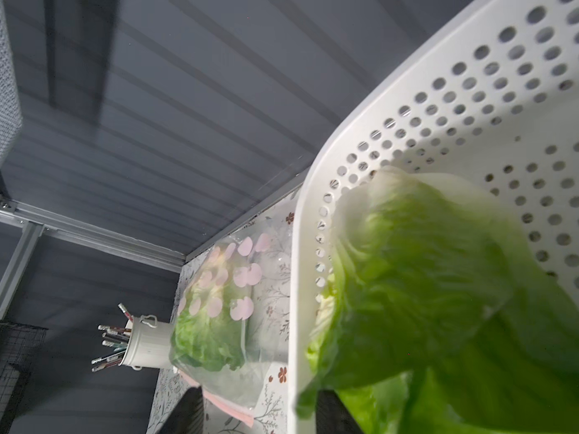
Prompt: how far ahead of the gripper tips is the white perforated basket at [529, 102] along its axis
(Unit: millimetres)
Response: 125 mm

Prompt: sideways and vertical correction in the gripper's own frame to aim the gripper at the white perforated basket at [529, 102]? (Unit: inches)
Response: right: 6.3 in / up: 3.3 in

